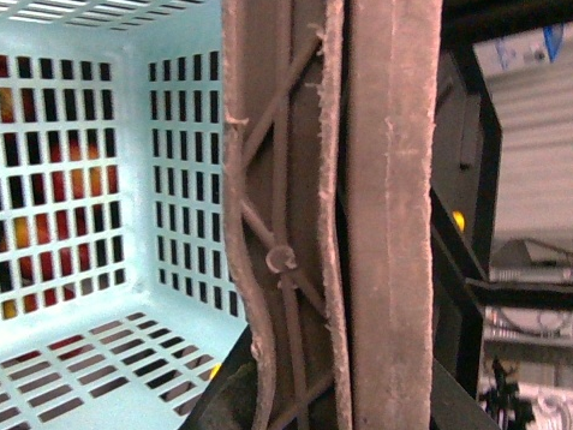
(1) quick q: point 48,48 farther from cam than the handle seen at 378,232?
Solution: yep
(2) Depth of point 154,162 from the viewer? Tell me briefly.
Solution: 362 millimeters from the camera.
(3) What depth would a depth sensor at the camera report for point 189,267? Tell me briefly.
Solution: Looks like 362 millimeters.
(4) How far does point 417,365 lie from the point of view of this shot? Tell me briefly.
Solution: It's 70 millimeters away.
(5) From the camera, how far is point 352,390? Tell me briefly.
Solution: Approximately 70 millimeters.
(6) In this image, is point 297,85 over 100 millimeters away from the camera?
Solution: nope
